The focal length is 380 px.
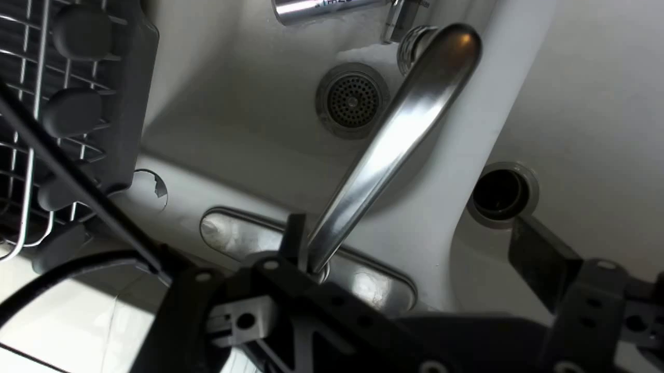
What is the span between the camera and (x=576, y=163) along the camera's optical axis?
60.5cm

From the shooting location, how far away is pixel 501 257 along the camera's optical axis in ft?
2.123

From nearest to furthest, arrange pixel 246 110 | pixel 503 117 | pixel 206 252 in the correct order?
pixel 503 117 < pixel 206 252 < pixel 246 110

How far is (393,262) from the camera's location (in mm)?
411

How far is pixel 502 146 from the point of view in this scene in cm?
61.4

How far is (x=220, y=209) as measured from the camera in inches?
16.65

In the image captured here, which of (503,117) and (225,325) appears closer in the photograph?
(225,325)

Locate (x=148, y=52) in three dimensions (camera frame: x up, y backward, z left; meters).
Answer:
(0.131, -0.367, 0.180)

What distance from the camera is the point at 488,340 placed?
0.288 feet

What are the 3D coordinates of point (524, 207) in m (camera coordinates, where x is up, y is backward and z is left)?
(-0.033, -0.636, -0.316)

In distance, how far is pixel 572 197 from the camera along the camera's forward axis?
0.619m

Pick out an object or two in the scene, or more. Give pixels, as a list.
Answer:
- nozzle (412,49)

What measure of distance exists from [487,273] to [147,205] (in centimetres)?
50.3

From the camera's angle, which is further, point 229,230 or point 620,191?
point 620,191

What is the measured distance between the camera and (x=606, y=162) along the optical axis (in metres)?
0.598

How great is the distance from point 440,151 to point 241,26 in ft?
1.179

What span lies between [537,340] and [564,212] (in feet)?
2.075

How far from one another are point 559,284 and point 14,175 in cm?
48.6
